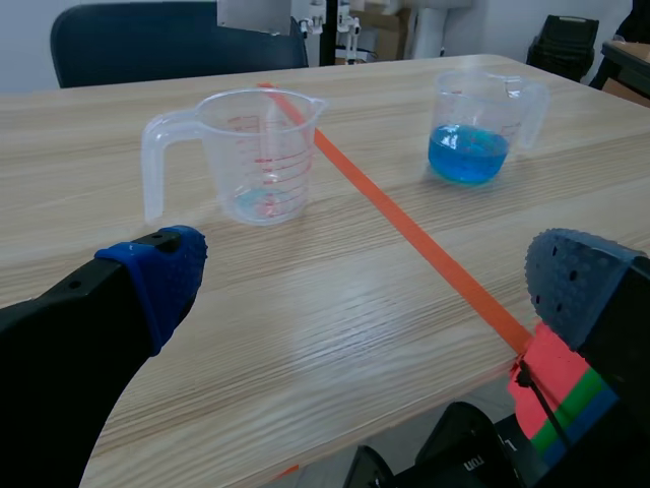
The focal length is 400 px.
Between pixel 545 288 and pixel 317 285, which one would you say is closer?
pixel 545 288

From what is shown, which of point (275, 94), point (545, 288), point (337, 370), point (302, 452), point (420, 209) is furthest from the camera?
point (420, 209)

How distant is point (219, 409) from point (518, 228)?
0.28m

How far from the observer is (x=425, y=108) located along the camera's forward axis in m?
0.57

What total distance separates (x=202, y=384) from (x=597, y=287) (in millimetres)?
200

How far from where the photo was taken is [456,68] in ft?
2.44

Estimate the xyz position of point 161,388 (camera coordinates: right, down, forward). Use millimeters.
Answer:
(-92, 76, 219)

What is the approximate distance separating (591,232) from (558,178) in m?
0.10

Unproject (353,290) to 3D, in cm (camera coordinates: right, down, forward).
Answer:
(1.8, 2.8, 28.3)

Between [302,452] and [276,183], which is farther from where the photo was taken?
[276,183]

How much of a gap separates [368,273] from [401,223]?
0.07 meters

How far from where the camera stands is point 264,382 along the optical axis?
225 millimetres

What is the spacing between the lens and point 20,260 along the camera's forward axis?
289 millimetres

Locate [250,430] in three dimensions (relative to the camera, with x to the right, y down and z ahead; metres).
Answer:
(-0.040, 0.092, 0.204)

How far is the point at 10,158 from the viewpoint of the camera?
0.40m

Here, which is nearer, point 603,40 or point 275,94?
point 275,94

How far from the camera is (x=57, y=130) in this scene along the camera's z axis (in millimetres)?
457

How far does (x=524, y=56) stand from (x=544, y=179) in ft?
8.11

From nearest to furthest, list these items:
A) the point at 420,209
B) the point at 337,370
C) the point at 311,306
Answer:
the point at 337,370 → the point at 311,306 → the point at 420,209

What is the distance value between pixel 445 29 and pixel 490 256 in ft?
8.55

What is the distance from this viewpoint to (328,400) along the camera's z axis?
21.9 centimetres

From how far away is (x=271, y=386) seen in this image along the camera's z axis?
224mm

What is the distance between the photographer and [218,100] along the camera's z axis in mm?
313
